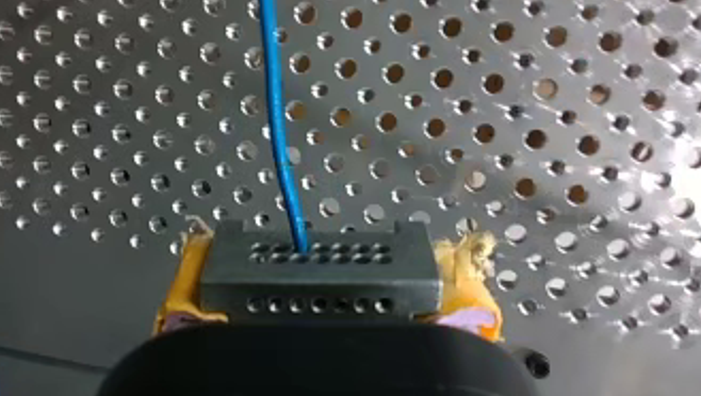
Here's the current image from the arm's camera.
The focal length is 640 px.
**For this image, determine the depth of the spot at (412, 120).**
269 millimeters or so.

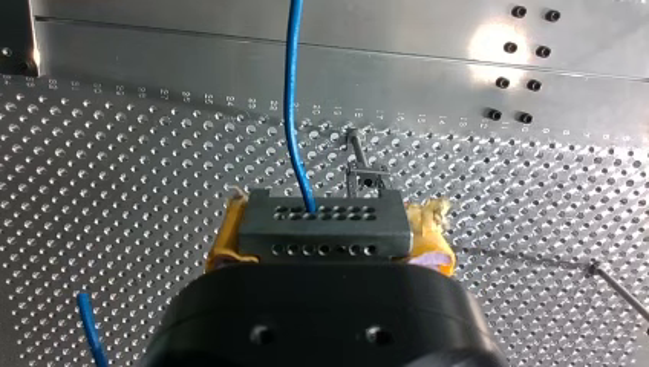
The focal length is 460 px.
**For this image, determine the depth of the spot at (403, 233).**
112 millimeters or so.

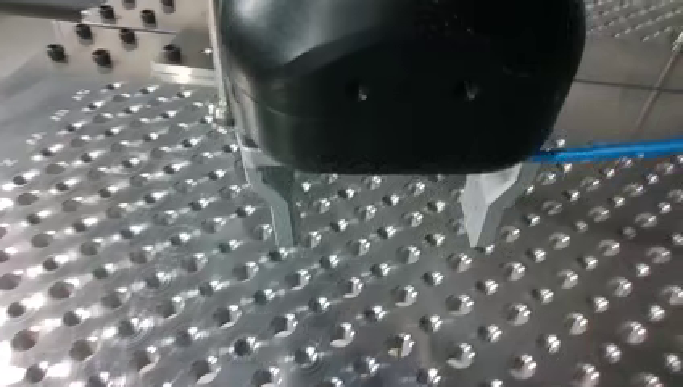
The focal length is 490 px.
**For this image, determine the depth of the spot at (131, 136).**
242 millimeters or so.

